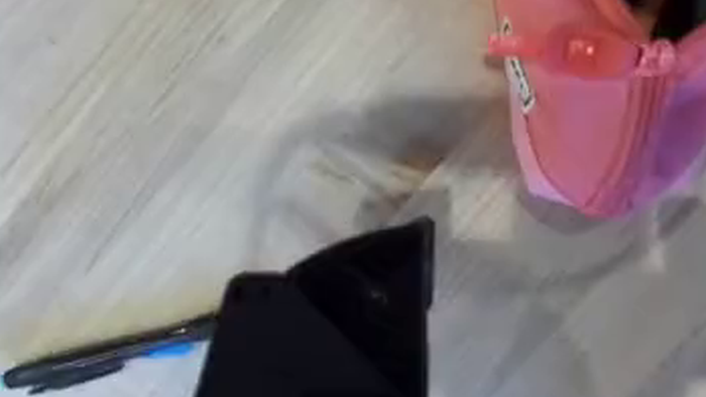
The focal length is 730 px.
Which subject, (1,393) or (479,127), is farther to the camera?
(1,393)

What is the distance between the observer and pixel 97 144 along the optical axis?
0.369 metres

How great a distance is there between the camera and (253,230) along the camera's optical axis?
0.356 metres

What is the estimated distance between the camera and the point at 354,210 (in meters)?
0.348

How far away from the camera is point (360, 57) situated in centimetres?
34.7

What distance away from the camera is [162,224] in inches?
14.33

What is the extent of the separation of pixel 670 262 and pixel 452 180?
0.351 ft

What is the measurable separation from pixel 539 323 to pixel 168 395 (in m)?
0.180

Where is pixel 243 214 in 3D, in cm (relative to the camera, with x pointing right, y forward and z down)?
(-5.1, 35.7, 0.8)

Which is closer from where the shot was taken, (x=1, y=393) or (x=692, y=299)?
(x=692, y=299)

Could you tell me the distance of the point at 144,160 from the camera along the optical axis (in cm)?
36.5

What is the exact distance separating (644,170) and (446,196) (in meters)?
0.099

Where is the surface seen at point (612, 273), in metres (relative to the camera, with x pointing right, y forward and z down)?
(0.119, 0.327, 0.034)

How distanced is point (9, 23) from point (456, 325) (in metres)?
0.260

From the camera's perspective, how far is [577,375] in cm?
33.0

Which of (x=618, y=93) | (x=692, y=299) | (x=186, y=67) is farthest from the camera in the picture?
(x=186, y=67)

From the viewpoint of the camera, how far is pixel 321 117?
13.80 inches

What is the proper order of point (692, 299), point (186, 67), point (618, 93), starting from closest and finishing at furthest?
point (618, 93) → point (692, 299) → point (186, 67)

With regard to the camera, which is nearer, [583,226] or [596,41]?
[596,41]

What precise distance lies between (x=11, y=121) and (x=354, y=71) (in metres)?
0.169

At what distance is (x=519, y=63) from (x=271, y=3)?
13.3 cm

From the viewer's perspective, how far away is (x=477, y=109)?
338mm

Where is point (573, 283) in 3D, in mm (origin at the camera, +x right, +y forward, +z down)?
(102, 330, 39)
